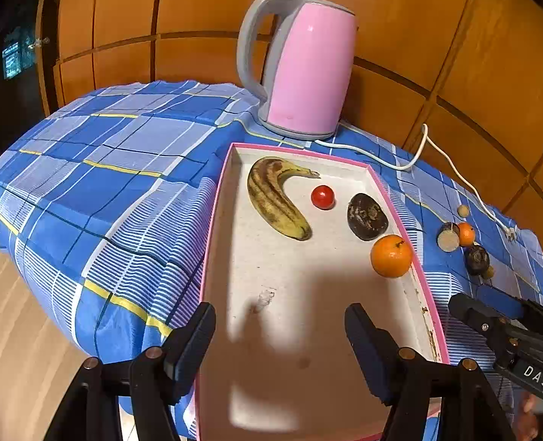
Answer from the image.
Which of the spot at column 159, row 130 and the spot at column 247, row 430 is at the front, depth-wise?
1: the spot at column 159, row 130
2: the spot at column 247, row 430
2
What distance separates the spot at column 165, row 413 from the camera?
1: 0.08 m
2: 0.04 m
2
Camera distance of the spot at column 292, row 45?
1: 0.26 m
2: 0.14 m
1
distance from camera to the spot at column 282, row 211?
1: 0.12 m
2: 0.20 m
2
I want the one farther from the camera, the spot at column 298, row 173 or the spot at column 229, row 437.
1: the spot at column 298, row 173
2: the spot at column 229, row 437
1
